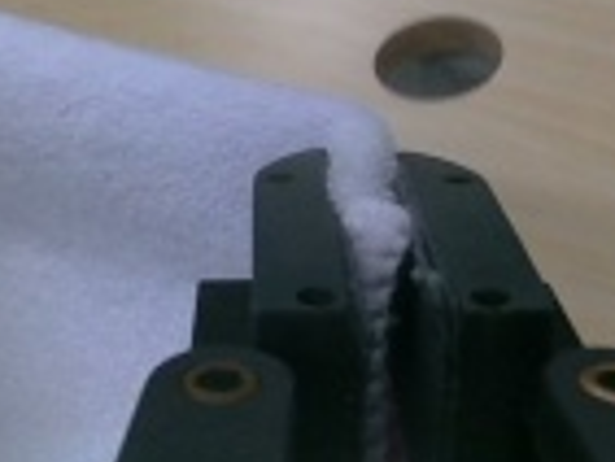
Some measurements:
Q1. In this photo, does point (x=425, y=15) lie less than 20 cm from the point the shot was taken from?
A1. No.

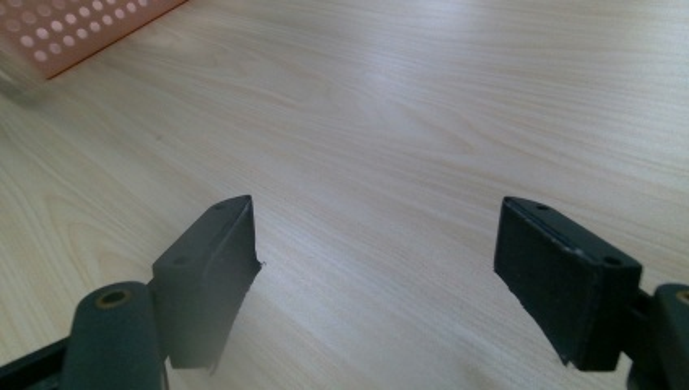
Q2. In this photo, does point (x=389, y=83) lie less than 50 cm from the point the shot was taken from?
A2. Yes.

